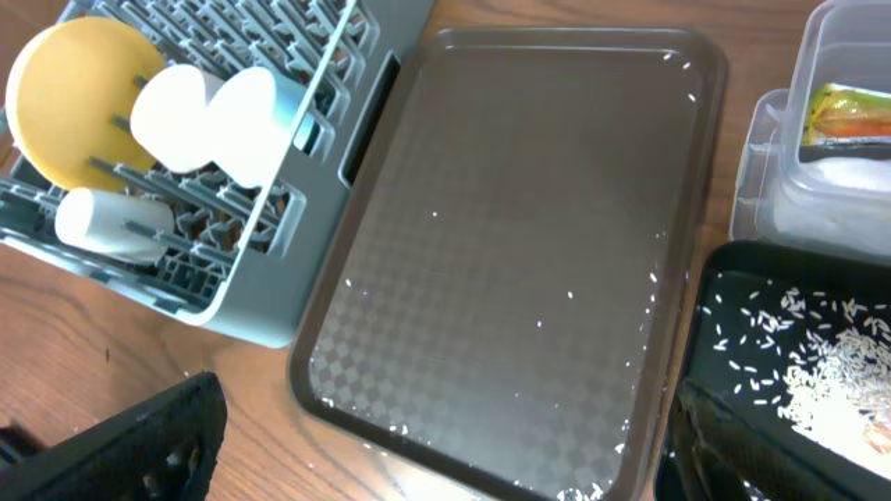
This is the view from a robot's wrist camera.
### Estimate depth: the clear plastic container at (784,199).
About 30.5 cm.

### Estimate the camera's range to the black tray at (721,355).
About 30.6 cm.

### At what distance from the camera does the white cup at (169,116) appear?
About 45.3 cm.

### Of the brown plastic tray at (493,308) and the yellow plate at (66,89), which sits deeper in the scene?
The yellow plate.

